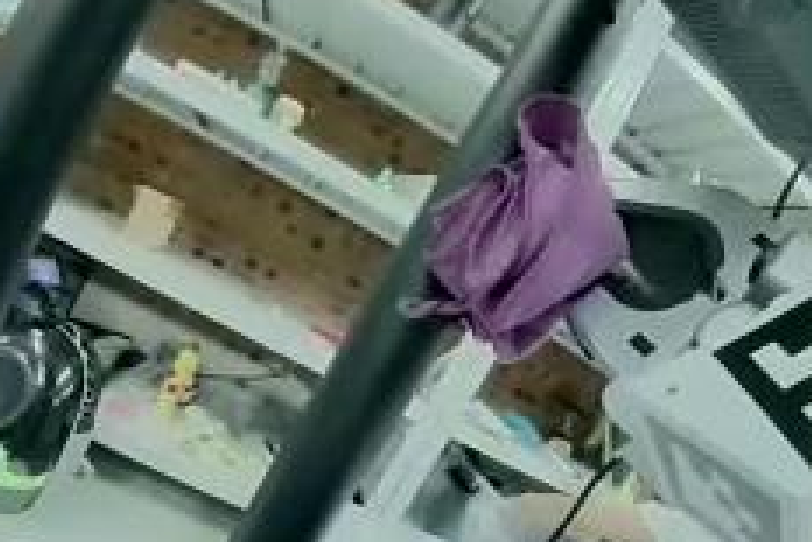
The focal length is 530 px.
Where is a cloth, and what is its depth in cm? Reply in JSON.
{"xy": [530, 239], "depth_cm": 19.9}
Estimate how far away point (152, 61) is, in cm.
109.9
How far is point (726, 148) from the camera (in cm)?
160.4
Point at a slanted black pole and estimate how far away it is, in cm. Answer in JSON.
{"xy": [47, 82], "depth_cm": 17.3}
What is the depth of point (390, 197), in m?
1.256
